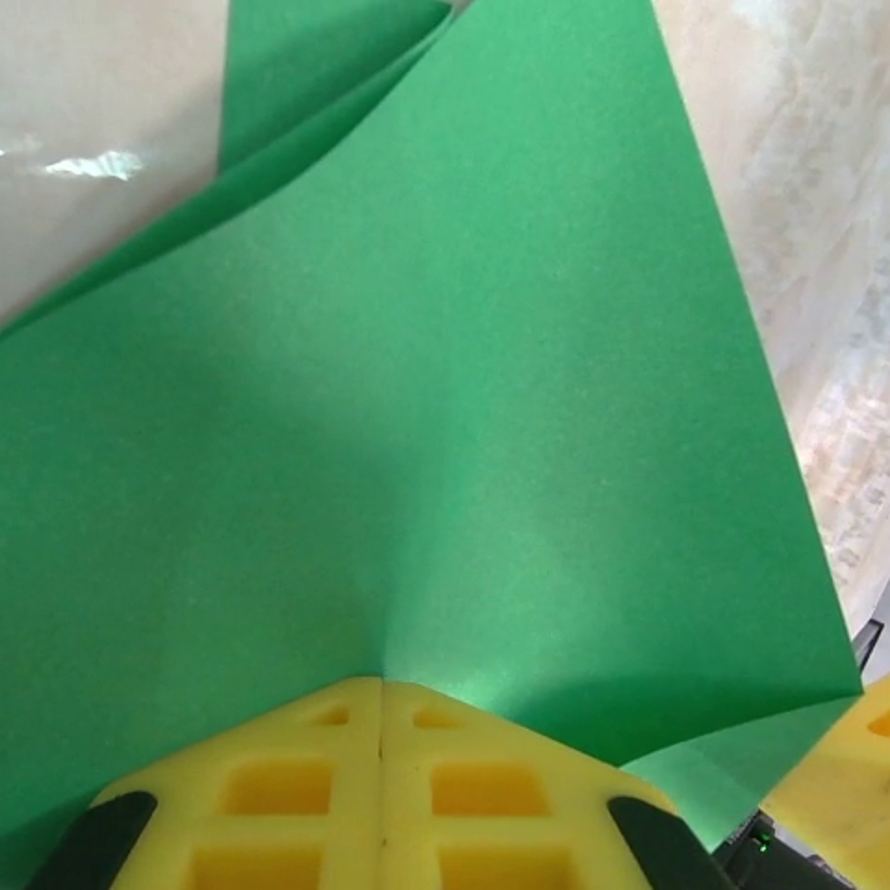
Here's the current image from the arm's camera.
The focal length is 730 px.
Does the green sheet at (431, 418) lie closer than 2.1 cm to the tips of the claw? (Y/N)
N
